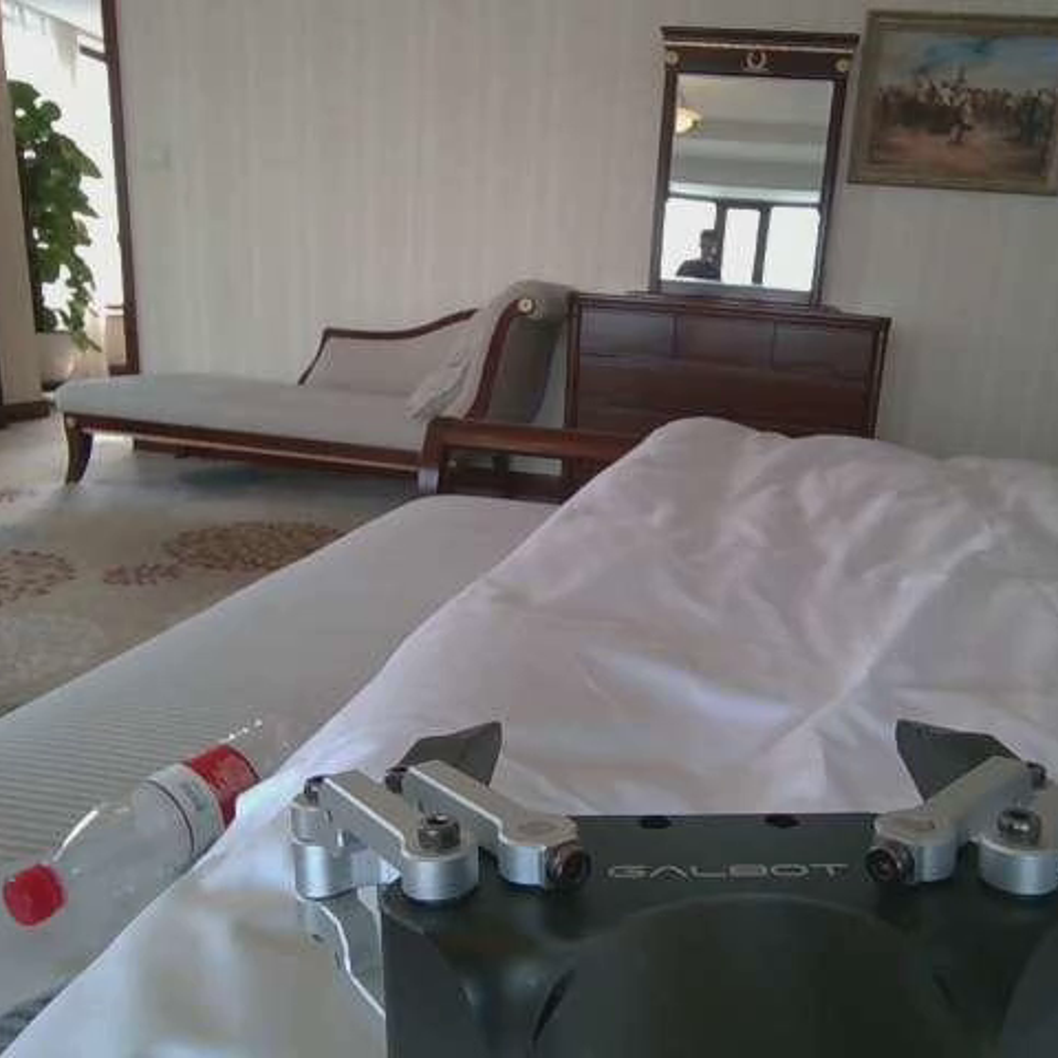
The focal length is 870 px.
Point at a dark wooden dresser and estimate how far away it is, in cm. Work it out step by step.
Location: (790, 369)
Endpoints: (570, 363), (881, 373)
Size in the image = √((881 - 570)² + (373 - 363)²) = 311 px
True size ≈ 112.5 cm
Depth = focal length · true size / size in the image = 870 · 112.5 / 311 = 314.7 cm
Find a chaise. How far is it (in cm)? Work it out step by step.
Location: (373, 386)
Endpoints: (66, 467), (552, 359)
Size in the image = √((552 - 66)² + (467 - 359)²) = 498 px
True size ≈ 191.0 cm
Depth = focal length · true size / size in the image = 870 · 191.0 / 498 = 333.7 cm
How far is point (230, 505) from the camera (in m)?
3.16
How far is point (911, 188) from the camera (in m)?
3.36
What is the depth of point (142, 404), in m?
3.18
